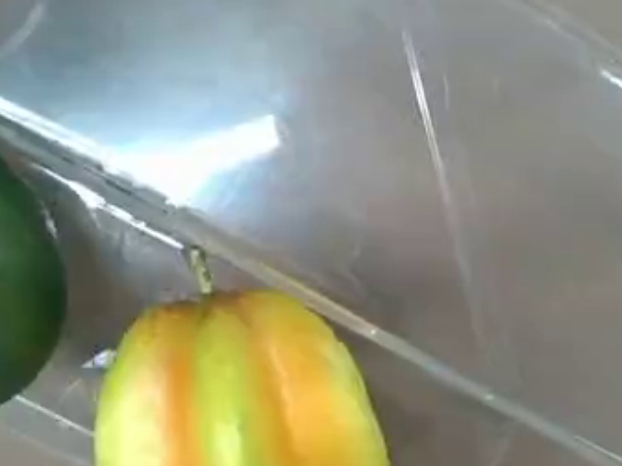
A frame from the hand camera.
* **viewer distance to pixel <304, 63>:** 24 cm.
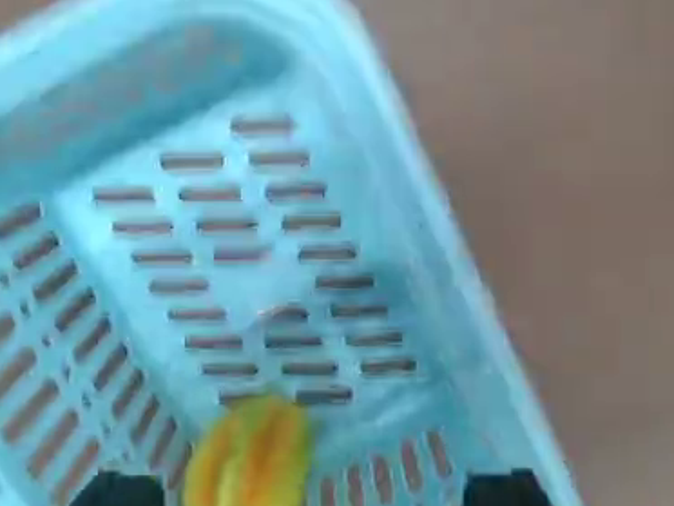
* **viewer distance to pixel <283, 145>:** 42 cm.
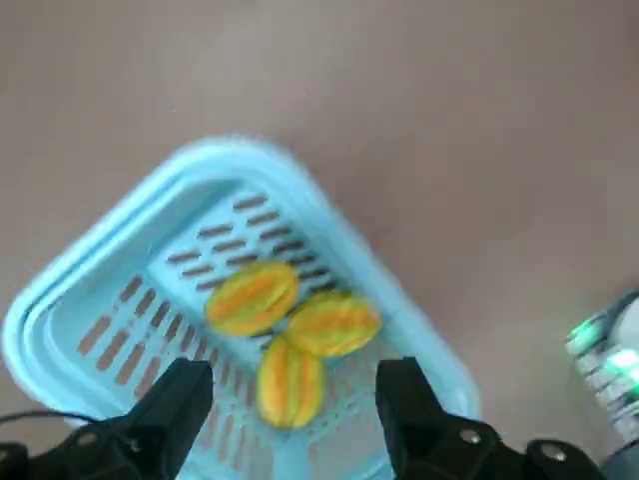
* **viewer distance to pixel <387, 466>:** 34 cm.
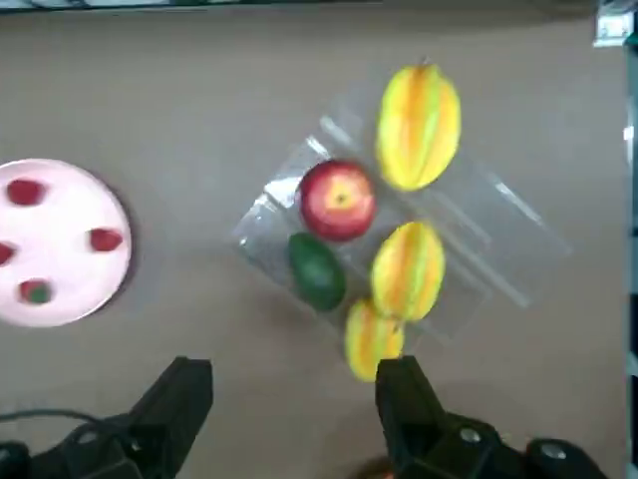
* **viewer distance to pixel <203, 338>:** 51 cm.
